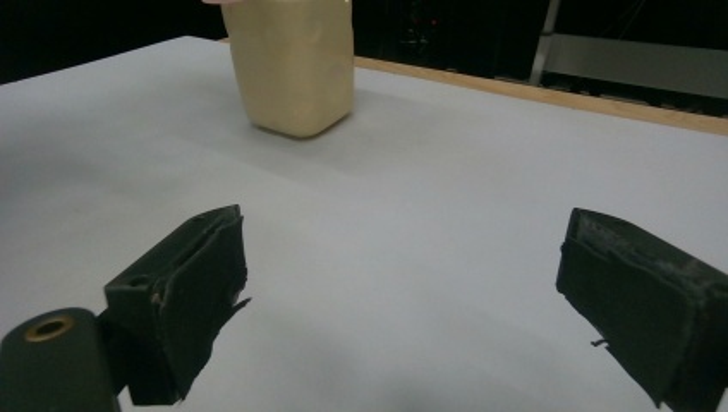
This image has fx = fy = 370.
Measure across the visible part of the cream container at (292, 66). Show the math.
Real size ≈ 10.0 cm
Edge pixels: (234, 69), (354, 69)
Size in pixels = 354 − 234 = 120 px
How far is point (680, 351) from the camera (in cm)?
6.1
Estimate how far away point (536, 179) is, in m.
0.27
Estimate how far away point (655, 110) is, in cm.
40.3
